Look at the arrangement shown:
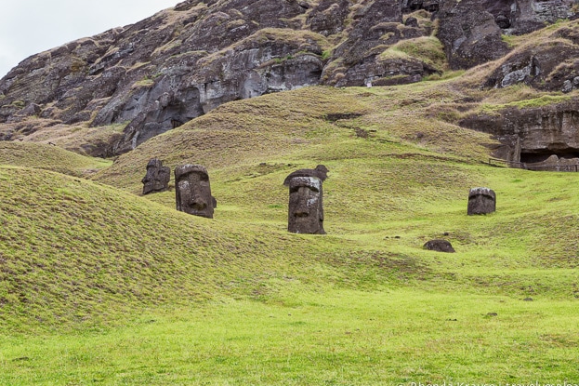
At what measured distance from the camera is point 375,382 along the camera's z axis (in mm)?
11391

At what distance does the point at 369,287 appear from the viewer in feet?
84.8

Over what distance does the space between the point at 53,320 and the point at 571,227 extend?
84.1ft

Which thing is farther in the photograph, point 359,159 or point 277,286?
point 359,159

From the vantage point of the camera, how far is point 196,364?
13466mm

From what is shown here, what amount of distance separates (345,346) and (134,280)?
10085 millimetres

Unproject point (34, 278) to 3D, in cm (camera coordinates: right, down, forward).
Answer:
(-813, 273, 1963)

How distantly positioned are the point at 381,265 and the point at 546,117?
42606mm

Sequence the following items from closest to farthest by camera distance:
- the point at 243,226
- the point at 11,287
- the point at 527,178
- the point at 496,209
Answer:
the point at 11,287
the point at 243,226
the point at 496,209
the point at 527,178

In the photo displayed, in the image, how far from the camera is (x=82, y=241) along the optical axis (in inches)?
922

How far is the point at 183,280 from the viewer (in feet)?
77.0

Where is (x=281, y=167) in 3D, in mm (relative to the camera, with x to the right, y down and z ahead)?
(-784, -2365, 57353)

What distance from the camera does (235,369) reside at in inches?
502

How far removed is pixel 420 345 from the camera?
48.0 feet

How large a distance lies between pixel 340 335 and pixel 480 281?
1150cm

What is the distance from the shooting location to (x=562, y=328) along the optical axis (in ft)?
52.1

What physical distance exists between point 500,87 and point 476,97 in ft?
10.8

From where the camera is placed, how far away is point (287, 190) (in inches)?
1936

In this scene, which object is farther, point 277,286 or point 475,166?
point 475,166

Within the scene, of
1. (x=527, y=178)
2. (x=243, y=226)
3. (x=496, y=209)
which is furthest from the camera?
(x=527, y=178)

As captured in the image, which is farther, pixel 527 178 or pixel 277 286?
pixel 527 178

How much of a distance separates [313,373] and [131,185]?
50338 mm

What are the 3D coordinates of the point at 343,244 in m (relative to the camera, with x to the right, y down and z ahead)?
(2.81, 2.67, 31.74)
